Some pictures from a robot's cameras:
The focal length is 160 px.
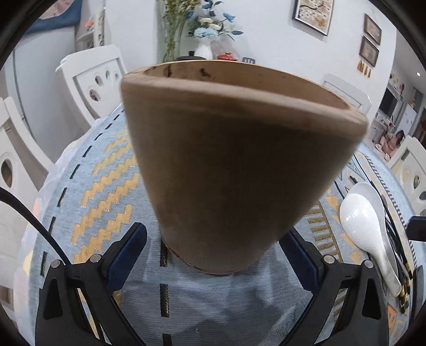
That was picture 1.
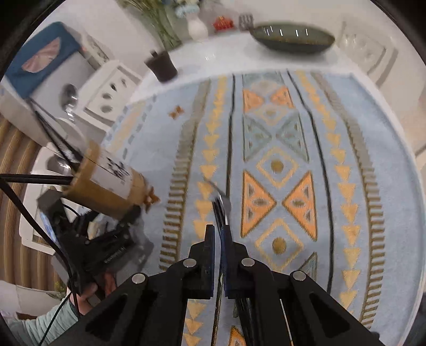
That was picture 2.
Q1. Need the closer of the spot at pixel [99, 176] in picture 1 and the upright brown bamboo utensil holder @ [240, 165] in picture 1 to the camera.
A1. the upright brown bamboo utensil holder @ [240, 165] in picture 1

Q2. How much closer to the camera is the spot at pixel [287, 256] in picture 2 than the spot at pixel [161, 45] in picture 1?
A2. 17.0 inches

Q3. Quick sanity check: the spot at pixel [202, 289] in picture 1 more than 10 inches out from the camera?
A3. no

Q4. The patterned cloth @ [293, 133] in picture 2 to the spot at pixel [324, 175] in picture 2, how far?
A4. 3.0 inches

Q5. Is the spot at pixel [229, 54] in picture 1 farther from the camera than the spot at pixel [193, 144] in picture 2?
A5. yes

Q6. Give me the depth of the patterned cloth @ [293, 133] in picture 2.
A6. 8.2 inches

